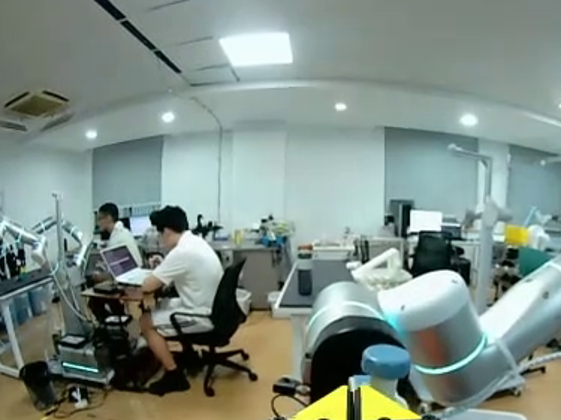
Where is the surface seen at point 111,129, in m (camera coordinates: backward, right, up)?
(-4.399, -2.695, 1.353)

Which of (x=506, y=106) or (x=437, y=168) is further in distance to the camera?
(x=437, y=168)

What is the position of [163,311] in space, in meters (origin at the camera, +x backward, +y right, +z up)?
(-1.981, -0.817, -0.641)

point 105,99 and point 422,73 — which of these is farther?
point 105,99

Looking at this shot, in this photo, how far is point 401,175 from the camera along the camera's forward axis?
4891mm

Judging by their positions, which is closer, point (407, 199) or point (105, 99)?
point (105, 99)

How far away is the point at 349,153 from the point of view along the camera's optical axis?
16.110 ft

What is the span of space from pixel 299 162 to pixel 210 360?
3.51 metres

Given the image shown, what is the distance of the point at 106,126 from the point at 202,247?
338.6 centimetres

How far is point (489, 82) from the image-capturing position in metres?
2.68

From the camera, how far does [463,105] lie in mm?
3343

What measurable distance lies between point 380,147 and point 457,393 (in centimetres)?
496.0

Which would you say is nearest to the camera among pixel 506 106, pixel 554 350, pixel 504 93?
pixel 554 350

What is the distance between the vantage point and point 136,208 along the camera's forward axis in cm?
528.2

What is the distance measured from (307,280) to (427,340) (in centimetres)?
130.4

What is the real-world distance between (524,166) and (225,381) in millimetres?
5925

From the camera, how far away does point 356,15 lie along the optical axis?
2013mm

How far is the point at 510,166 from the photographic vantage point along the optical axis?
182.87 inches

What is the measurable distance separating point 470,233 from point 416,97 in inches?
103.58

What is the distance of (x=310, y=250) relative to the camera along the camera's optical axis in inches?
61.82

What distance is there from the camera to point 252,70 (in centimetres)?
316.0

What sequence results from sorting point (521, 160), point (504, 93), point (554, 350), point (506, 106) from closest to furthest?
point (554, 350) < point (504, 93) < point (506, 106) < point (521, 160)

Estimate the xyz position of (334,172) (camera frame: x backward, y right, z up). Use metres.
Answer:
(-4.926, 0.825, 0.594)
